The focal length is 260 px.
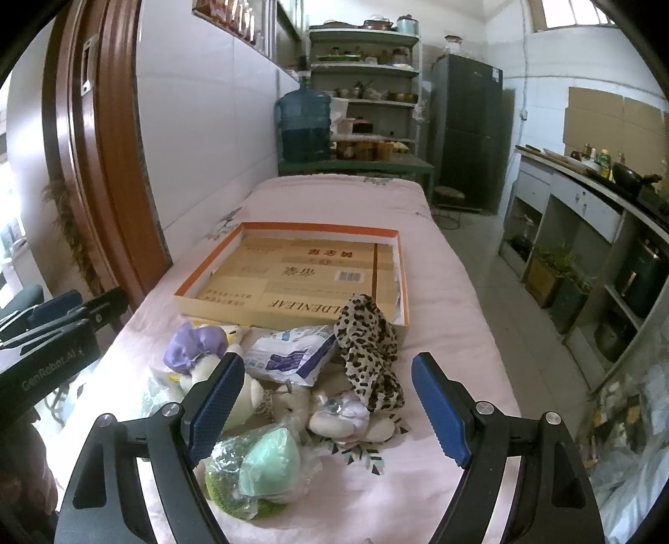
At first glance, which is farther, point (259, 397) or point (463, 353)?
point (463, 353)

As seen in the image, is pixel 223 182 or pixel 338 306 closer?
pixel 338 306

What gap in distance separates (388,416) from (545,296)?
1.348 metres

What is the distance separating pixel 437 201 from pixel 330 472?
7.083 ft

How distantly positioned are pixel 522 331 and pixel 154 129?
1.451m

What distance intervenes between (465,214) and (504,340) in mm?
1542

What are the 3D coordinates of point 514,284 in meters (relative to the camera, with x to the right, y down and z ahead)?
(1.084, -0.012, 1.239)

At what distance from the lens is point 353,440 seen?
17.7 cm

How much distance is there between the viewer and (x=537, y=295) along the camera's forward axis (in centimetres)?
107.4

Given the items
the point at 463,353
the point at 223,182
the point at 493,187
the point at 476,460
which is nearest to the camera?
the point at 476,460

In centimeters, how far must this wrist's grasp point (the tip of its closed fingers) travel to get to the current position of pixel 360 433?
9.5

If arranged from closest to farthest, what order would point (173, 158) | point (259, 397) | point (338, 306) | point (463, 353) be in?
point (259, 397), point (463, 353), point (338, 306), point (173, 158)

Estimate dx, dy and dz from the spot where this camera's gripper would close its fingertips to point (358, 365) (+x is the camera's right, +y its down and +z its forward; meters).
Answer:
(0.020, 0.022, 0.055)

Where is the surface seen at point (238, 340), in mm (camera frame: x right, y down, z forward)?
(-101, 60, 267)

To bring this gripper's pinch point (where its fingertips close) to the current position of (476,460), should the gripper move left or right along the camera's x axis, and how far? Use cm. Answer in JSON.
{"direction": "right", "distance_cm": 3.8}

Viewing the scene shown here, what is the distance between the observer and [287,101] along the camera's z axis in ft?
3.382

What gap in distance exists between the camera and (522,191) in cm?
114.9

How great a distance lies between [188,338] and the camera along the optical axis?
19.2cm

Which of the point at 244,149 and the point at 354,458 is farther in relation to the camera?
the point at 244,149

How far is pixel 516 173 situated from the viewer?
1.737m

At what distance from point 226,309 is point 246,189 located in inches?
25.44

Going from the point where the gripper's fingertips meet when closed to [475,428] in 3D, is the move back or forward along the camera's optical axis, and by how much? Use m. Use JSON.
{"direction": "back", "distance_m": 0.065}

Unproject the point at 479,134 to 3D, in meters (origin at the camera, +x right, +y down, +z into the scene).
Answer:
(1.329, -1.349, 1.717)

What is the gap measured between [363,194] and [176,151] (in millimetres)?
498

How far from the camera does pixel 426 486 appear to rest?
15.1 centimetres

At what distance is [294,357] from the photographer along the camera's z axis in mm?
217

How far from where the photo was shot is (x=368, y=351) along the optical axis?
7.70 inches
